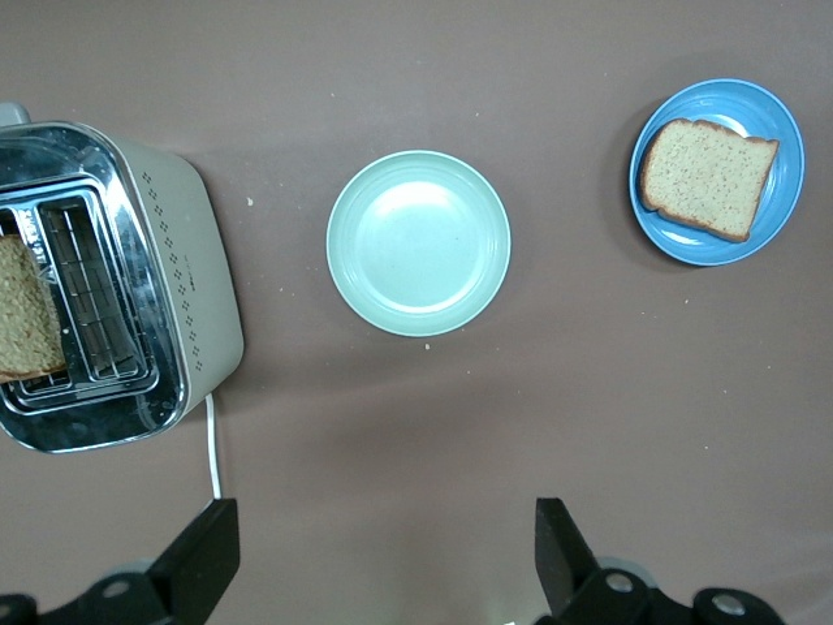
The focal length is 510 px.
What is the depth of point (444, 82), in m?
0.541
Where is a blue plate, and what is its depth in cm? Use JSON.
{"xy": [780, 210], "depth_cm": 56.8}
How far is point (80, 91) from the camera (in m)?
0.520
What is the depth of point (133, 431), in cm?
40.2
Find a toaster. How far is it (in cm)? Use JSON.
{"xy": [189, 300], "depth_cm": 42.7}
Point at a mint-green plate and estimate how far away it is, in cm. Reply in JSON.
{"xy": [417, 242], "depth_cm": 56.3}
